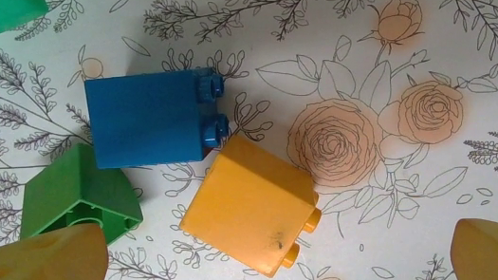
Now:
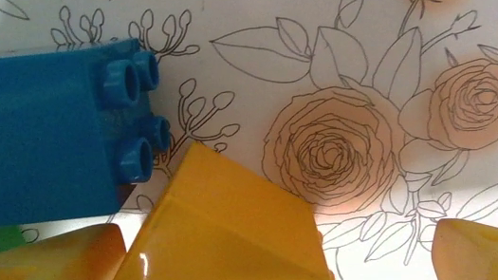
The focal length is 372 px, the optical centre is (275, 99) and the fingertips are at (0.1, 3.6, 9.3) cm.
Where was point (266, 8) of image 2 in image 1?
[290, 49]
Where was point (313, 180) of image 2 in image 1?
[321, 162]
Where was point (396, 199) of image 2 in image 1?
[378, 178]
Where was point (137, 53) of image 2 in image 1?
[212, 75]
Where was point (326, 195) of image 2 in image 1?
[330, 172]
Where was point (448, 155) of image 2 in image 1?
[414, 147]
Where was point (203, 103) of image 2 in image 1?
[250, 108]
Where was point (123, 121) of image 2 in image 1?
[206, 111]
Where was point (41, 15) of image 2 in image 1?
[157, 53]
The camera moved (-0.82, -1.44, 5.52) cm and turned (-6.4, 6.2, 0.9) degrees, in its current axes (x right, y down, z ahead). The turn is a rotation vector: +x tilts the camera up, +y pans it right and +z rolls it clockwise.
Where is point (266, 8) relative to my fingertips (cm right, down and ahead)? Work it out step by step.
In image 1: (290, 49)
Lens distortion: small
With the camera's turn undone = (290, 49) rotated by (6.4, -6.2, -0.9) degrees = (248, 6)
Disparity in x = 248 − 266 = -18 px
Pixels from centre = 248 − 275 = -27 px
Depth = (focal length × move right − pixels from centre × move ahead) ÷ disparity = (372 × (-0.82) − (-27) × 5.52) ÷ (-18) = (-305.04 − (-149.04)) ÷ (-18) = -156 ÷ (-18) = 8.7 cm
Right of the camera = (x − centre x) × depth ÷ focal length = (266 − 275) × 8.7 ÷ 372 = -0.2 cm
Down from the camera = (y − centre y) × depth ÷ focal length = (8 − 99) × 8.7 ÷ 372 = -2.1 cm
From the fingertips = (right, down, depth) − fingertips = (-0.2, -2.1, 8.7) − (0.1, 3.6, 9.3) = (-0.3, -5.7, -0.6) cm
Between the fingers? no
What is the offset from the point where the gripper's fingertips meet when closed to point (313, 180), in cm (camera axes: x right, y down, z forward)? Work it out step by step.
In image 1: (321, 162)
Lens distortion: small
With the camera's turn undone = (321, 162) rotated by (6.4, -6.2, -0.9) degrees = (281, 119)
Disparity in y = 119 − 180 = -61 px
Pixels from centre = 119 − 99 = 20 px
Depth = (focal length × move down − pixels from centre × move ahead) ÷ disparity = (372 × (-1.44) − 20 × 5.52) ÷ (-61) = (-535.68 − 110.4) ÷ (-61) = -646.08 ÷ (-61) = 10.6 cm
Right of the camera = (x − centre x) × depth ÷ focal length = (313 − 275) × 10.6 ÷ 372 = 1.1 cm
Down from the camera = (y − centre y) × depth ÷ focal length = (180 − 99) × 10.6 ÷ 372 = 2.3 cm
From the fingertips = (right, down, depth) − fingertips = (1.1, 2.3, 10.6) − (0.1, 3.6, 9.3) = (1.0, -1.3, 1.3) cm
Between the fingers? no
